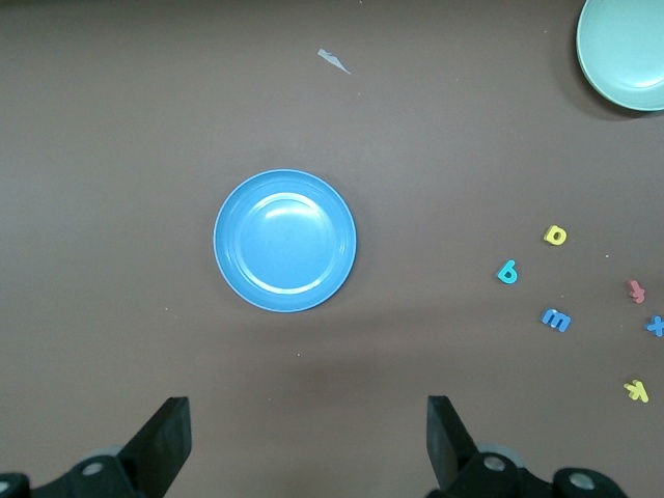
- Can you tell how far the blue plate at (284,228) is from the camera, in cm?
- 57.1 centimetres.
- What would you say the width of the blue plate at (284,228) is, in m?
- 0.196 metres.
